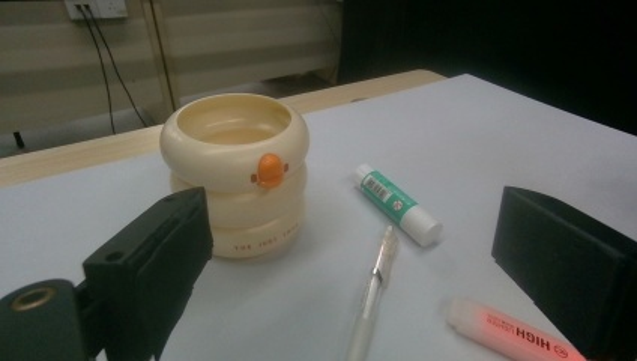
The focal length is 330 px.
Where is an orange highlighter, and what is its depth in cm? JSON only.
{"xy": [516, 337], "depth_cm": 20.2}
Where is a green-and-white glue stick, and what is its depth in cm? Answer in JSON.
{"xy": [397, 205], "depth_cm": 28.4}
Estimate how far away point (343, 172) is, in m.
0.352
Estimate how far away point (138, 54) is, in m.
1.245
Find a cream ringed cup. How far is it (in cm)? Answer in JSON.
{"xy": [236, 173], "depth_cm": 19.9}
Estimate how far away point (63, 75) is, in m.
1.115
